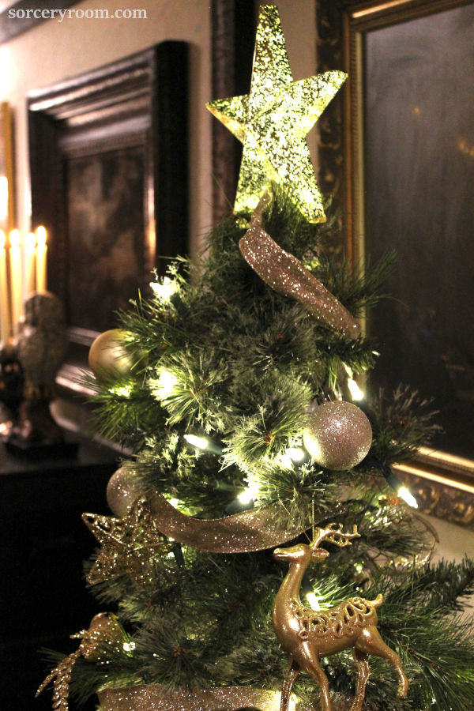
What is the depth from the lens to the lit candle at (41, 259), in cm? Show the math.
Edges: (41, 225), (41, 293)
True size across the line of sight ≈ 13.6 cm
Size in the image = 293 − 225 = 68 px
Focal length ≈ 810 px
Depth = focal length × true size ÷ size in the image = 810 × 13.6 ÷ 68 = 162.0 cm
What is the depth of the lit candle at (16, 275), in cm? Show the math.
Edges: (14, 229), (17, 330)
True size across the line of sight ≈ 21.5 cm
Size in the image = √((17 − 14)² + (330 − 229)²) = 101 px
Depth = focal length × true size ÷ size in the image = 810 × 21.5 ÷ 101 = 172.4 cm
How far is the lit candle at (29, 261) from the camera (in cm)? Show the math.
Edges: (30, 232), (28, 296)
True size across the line of sight ≈ 13.1 cm
Size in the image = √((30 − 28)² + (296 − 232)²) = 64 px
Depth = focal length × true size ÷ size in the image = 810 × 13.1 ÷ 64 = 165.8 cm
